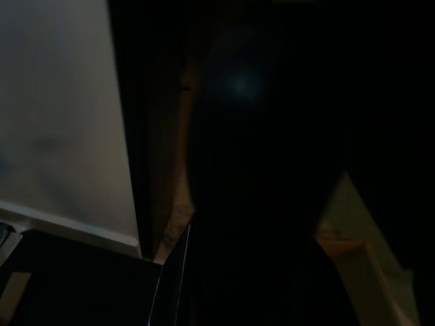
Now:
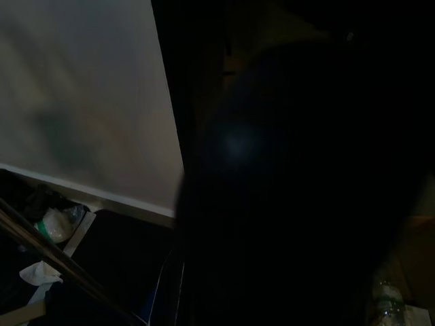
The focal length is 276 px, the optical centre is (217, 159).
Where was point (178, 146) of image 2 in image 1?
[126, 165]
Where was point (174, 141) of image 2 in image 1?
[121, 160]
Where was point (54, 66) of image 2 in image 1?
out of view
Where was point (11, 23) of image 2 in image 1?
out of view
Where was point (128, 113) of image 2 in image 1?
[67, 127]
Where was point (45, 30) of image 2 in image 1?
out of view
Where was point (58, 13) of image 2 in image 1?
out of view
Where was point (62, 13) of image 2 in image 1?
out of view
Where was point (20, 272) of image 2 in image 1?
out of view
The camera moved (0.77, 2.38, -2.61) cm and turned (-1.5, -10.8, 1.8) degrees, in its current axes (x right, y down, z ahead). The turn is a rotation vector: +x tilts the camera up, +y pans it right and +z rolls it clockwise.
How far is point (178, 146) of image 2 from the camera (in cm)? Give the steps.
Same point in image 1: (126, 165)
Lens distortion: small
With the camera's turn undone = (126, 165) rotated by (1.5, 10.8, -1.8) degrees = (181, 160)
Shift in y = 160 - 146 = 14 px
Pixels from centre = 160 - 159 = 1 px
Depth = (focal length * move down - pixels from centre * move ahead) / shift = (276 * 2.38 - 1 * (-2.61)) / 14 = (656.88 - (-2.61)) / 14 = 659.49 / 14 = 47.1 cm
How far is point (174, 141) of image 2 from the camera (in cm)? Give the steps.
Same point in image 1: (121, 160)
Lens distortion: small
With the camera's turn undone = (121, 160) rotated by (1.5, 10.8, -1.8) degrees = (176, 155)
Shift in y = 155 - 141 = 14 px
Pixels from centre = 155 - 159 = -4 px
Depth = (focal length * move down - pixels from centre * move ahead) / shift = (276 * 2.38 - (-4) * (-2.61)) / 14 = (656.88 - 10.44) / 14 = 646.44 / 14 = 46.2 cm
